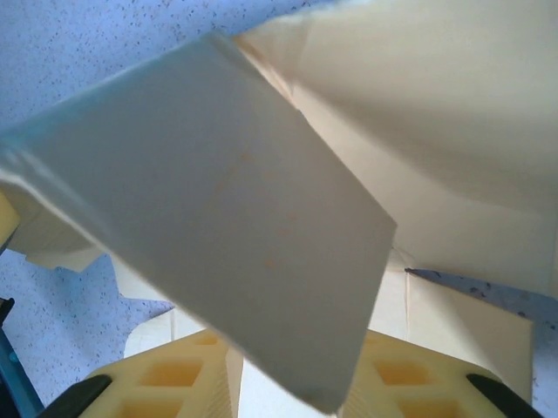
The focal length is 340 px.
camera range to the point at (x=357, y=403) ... 61 mm
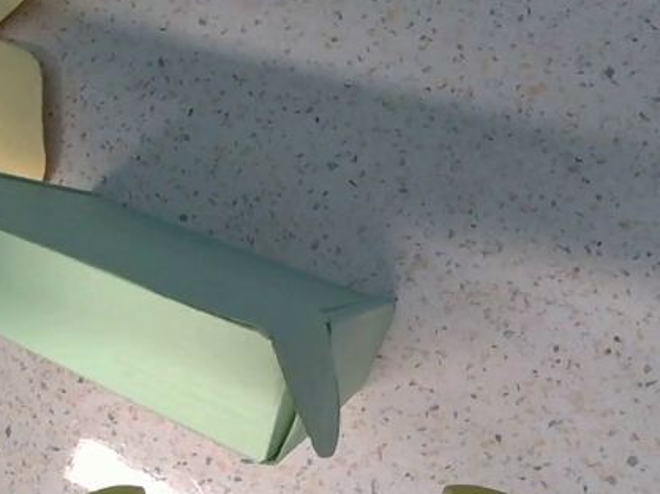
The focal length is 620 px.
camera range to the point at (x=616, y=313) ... 234 mm
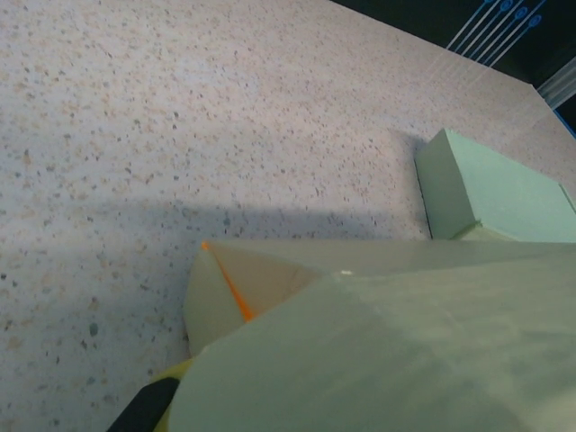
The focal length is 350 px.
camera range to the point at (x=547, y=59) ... 616 mm
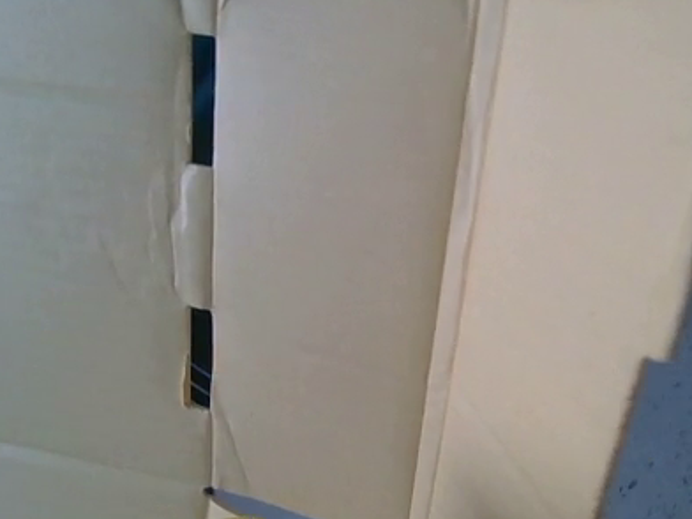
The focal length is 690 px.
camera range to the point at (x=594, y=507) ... 65 mm
